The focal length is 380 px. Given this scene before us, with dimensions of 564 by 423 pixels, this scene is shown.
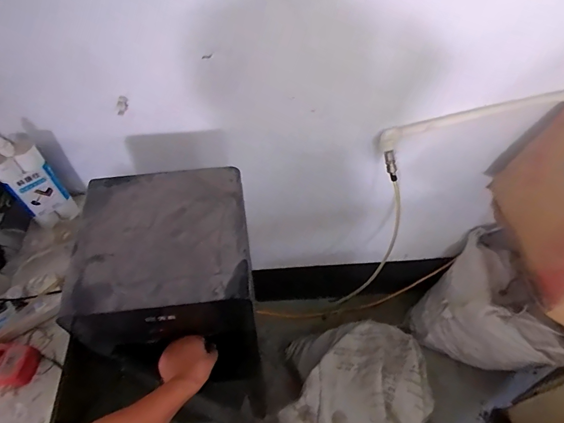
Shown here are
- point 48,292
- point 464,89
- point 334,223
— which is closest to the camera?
point 48,292

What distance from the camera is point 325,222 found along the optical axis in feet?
4.199

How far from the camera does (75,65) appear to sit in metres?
0.948

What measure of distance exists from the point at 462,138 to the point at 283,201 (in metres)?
0.568

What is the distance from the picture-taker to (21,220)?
0.888 metres

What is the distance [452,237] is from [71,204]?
122.7 cm

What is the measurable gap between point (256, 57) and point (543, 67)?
2.024 feet

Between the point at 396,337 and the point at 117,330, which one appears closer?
the point at 117,330

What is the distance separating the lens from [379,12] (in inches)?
31.47

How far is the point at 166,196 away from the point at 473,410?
1415 millimetres

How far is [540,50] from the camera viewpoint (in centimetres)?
82.6

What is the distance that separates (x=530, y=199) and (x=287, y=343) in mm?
1049

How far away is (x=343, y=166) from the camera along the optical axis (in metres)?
1.117

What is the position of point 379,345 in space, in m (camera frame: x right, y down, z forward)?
(0.339, 0.469, 1.351)

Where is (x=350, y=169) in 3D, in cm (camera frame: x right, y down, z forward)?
(19.7, -12.3, 111.8)

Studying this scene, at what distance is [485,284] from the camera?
120.8 cm

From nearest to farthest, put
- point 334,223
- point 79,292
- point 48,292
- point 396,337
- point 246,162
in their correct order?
point 79,292
point 48,292
point 246,162
point 334,223
point 396,337

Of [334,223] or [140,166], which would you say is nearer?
[140,166]

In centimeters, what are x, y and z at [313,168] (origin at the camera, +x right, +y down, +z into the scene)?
(9.2, -12.7, 112.3)

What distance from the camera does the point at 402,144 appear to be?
1.161 m

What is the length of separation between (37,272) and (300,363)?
0.944 m

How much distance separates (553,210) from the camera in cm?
80.0

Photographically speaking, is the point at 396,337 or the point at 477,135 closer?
the point at 477,135
